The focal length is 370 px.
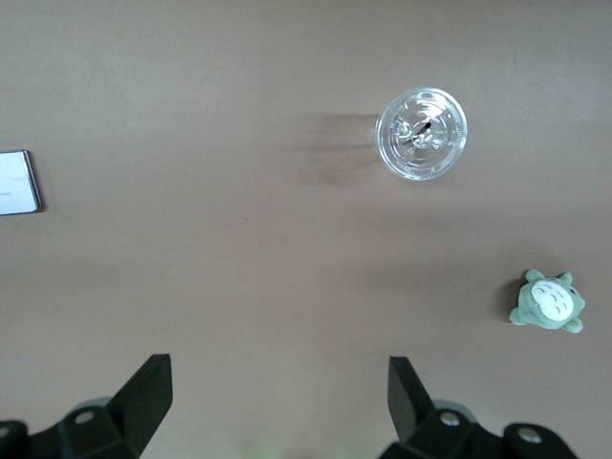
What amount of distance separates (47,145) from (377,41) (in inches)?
18.98

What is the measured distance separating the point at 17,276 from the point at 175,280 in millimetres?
238

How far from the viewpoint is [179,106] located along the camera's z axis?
511 millimetres

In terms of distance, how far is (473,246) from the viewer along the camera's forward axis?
0.585 meters

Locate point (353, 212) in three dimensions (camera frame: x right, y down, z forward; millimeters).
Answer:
(68, -28, 561)

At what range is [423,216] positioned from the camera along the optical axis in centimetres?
56.9

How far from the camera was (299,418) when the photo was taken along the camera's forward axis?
64.9 centimetres

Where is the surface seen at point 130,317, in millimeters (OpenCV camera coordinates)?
(-283, 138, 586)

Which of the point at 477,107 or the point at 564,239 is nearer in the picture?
the point at 477,107

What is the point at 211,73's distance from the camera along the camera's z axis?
1.649ft

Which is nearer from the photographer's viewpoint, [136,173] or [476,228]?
[136,173]

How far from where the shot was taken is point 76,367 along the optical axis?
1.979 ft

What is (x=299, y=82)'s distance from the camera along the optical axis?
512mm

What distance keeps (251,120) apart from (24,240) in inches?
15.15

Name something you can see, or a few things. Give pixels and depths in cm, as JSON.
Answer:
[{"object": "phone", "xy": [17, 183], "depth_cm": 51.0}]

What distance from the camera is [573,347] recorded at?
0.641 metres

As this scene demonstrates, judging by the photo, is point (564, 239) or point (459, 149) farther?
point (564, 239)

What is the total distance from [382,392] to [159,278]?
0.424 meters
